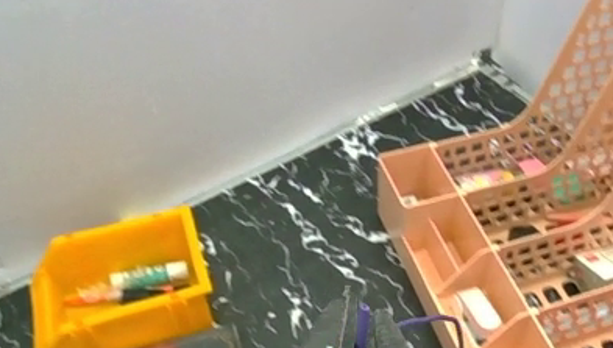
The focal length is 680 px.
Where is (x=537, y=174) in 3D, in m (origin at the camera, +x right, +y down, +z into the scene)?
(0.260, 0.000, 0.740)

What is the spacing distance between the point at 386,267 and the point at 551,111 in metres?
0.268

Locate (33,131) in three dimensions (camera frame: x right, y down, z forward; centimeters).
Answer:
(-27.2, -4.0, 71.2)

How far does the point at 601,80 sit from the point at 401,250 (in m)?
0.301

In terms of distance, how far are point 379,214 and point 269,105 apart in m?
0.198

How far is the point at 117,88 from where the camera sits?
28.94 inches

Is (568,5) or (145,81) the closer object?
(145,81)

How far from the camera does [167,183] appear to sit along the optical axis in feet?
2.742

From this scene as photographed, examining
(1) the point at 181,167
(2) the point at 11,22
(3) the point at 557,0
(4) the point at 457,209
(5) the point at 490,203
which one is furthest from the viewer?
(3) the point at 557,0

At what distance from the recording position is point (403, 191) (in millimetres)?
790

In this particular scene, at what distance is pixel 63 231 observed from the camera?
79.4 cm

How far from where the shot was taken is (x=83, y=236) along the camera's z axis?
0.707 metres

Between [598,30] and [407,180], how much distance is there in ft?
0.858

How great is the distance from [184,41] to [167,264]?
0.240 meters

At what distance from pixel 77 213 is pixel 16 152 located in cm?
10.9

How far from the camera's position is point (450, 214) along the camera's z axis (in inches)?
28.05

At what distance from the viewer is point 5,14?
2.084 ft

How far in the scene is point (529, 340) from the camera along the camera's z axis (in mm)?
597

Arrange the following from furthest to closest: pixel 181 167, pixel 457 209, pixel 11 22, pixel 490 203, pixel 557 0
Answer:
1. pixel 557 0
2. pixel 181 167
3. pixel 490 203
4. pixel 457 209
5. pixel 11 22

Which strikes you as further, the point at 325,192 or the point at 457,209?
the point at 325,192

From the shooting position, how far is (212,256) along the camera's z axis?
776 mm

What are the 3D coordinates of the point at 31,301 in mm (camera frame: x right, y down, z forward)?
(-295, 140, 748)

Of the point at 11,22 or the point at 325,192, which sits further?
the point at 325,192
